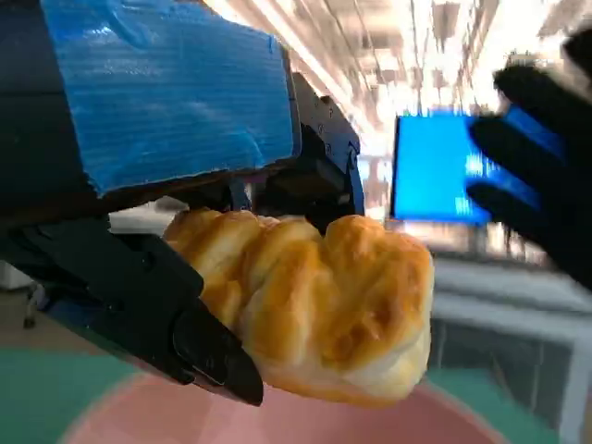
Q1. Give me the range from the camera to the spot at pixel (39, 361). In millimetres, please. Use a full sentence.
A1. Measured from the camera, the spot at pixel (39, 361) is 379 mm away.

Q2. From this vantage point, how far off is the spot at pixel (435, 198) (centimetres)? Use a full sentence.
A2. The camera is separated from the spot at pixel (435, 198) by 114.9 cm.

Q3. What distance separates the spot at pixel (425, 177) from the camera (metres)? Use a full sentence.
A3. The spot at pixel (425, 177) appears at a camera distance of 1.165 m.

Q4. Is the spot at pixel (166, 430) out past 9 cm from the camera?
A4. Yes

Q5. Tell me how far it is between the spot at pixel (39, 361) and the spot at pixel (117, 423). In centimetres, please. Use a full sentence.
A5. The vector from the spot at pixel (39, 361) to the spot at pixel (117, 423) has a length of 29.4 cm.

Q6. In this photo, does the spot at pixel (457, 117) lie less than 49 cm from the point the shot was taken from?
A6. No

